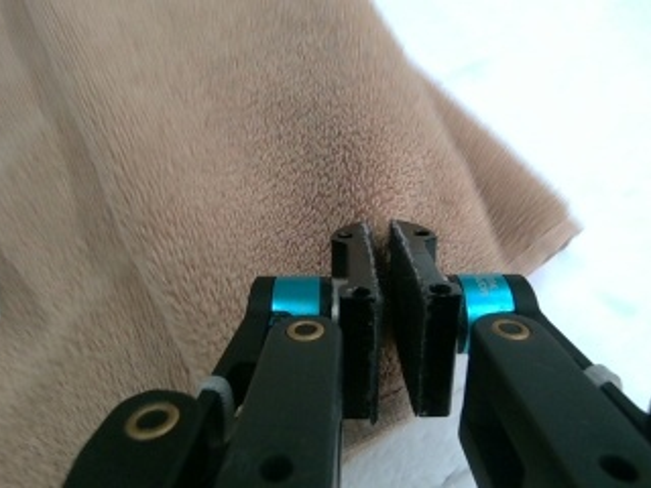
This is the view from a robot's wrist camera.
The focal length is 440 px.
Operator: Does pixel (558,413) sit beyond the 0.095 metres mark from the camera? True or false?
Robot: False
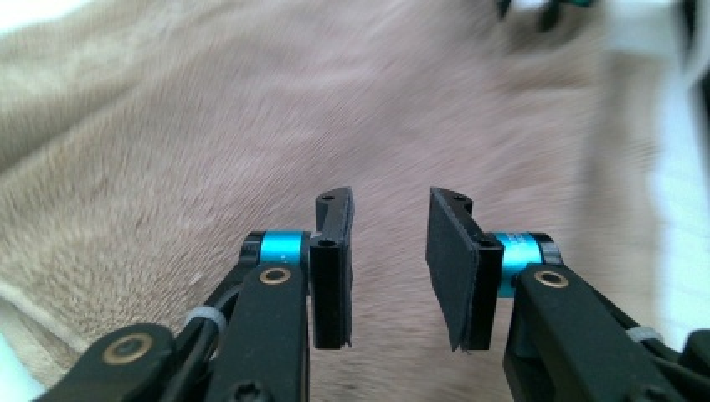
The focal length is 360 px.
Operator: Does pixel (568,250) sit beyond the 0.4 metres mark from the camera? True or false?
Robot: False
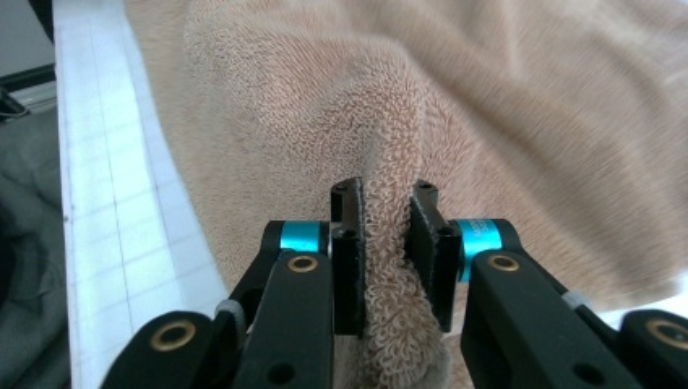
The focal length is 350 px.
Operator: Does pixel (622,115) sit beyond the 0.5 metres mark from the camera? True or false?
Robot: False
